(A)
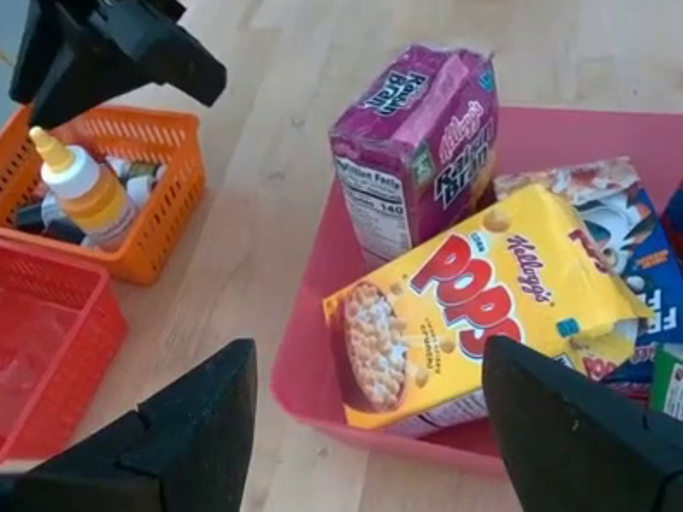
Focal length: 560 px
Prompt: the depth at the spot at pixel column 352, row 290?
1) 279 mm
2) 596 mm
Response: 1)

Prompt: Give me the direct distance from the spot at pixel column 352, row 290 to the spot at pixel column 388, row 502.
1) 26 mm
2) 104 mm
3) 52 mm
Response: 2)

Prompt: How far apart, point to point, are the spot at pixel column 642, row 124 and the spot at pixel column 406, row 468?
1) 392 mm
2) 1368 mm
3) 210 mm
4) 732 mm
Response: 3)

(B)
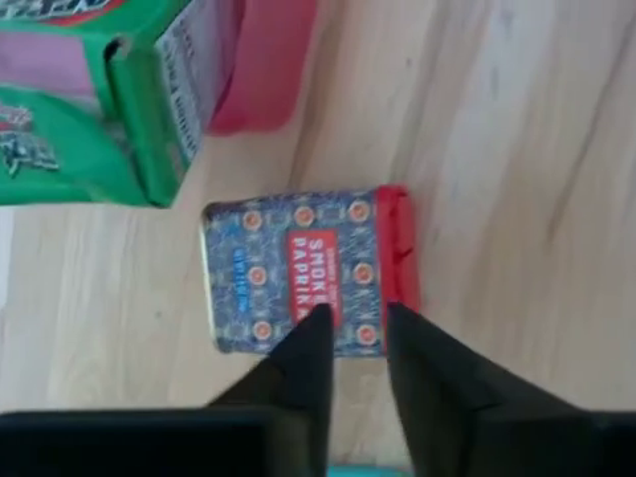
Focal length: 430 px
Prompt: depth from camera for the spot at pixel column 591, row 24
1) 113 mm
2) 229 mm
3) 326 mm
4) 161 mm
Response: 4)

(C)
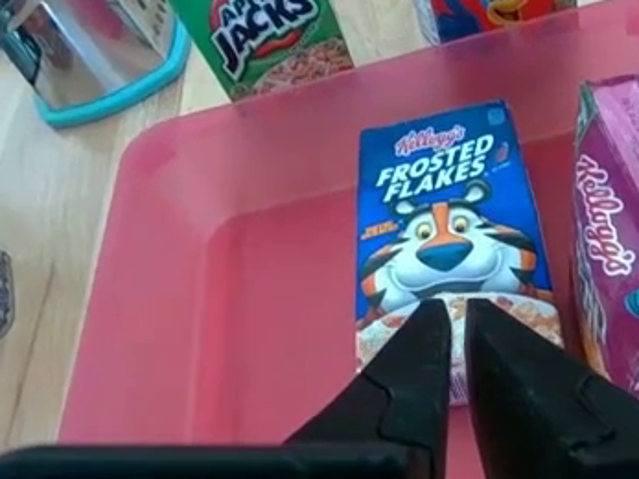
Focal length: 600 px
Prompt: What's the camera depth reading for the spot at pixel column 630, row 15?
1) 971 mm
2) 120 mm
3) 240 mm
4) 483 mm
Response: 3)

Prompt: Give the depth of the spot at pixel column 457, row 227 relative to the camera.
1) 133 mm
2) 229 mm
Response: 2)

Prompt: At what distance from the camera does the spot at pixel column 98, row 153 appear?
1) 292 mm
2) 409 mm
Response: 2)

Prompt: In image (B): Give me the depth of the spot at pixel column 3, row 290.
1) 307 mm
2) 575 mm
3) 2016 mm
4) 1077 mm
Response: 1)

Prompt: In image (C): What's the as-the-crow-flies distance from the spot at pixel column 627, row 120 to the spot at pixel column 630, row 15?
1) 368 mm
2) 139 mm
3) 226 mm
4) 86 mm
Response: 2)

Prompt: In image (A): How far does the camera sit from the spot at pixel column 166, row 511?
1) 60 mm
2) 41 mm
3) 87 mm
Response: 1)

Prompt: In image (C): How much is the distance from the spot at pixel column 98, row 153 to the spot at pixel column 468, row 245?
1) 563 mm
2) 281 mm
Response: 2)

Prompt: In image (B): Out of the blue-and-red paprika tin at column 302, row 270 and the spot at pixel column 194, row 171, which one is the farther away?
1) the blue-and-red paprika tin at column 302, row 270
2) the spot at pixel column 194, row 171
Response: 2)

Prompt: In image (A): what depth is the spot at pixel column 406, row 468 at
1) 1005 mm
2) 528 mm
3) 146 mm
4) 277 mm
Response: 4)

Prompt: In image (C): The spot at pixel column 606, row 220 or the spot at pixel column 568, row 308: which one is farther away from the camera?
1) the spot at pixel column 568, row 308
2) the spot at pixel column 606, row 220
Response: 1)

